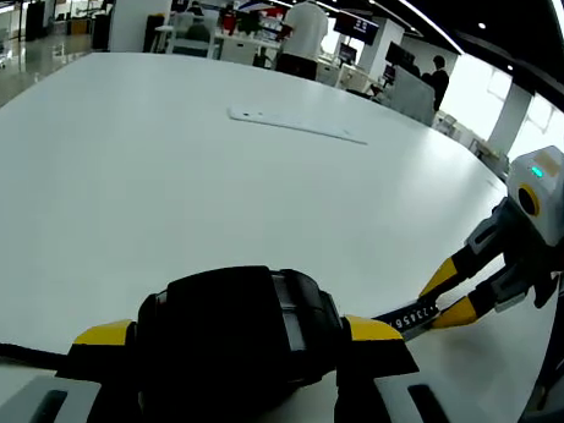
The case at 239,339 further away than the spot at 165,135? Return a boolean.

false

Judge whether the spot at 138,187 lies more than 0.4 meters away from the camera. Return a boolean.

false

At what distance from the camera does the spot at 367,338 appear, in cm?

Approximately 9.0 centimeters.

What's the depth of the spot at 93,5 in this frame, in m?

I'd say 3.164 meters.

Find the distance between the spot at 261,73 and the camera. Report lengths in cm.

Maybe 76.9 centimeters.

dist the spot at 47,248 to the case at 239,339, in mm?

approx 168 millimeters

